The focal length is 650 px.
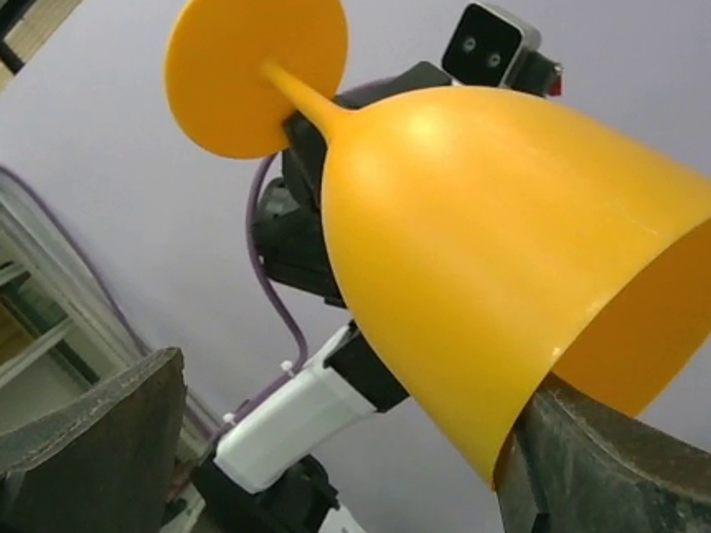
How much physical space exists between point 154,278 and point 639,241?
2.719 ft

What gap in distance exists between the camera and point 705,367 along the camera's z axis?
772 mm

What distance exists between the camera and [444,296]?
0.124m

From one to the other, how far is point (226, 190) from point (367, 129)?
67.5 centimetres

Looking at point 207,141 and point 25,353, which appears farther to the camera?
point 25,353

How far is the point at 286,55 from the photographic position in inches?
9.16

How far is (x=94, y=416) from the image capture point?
3.92 inches

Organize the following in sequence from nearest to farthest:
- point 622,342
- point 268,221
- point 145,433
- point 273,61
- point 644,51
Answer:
point 145,433
point 622,342
point 273,61
point 268,221
point 644,51

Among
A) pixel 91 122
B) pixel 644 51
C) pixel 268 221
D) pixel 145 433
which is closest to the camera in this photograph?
pixel 145 433

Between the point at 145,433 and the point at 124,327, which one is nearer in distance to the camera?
the point at 145,433

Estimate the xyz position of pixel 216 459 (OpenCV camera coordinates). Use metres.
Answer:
(-0.120, 0.167, 0.558)

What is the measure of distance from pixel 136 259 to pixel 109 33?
28.6cm

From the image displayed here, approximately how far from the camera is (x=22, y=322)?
2.438 m

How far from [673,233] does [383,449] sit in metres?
0.848

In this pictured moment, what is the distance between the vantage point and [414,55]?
2.339 feet

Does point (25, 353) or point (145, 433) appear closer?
point (145, 433)

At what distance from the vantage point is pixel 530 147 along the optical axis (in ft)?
0.431

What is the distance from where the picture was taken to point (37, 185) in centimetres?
86.6

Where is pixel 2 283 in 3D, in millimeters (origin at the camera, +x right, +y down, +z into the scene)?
(-1316, 61, 2400)

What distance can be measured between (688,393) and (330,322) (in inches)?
17.84

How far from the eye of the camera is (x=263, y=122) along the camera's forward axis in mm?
246

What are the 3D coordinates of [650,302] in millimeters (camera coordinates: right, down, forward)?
(74, 9, 161)

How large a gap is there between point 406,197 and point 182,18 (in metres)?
0.115
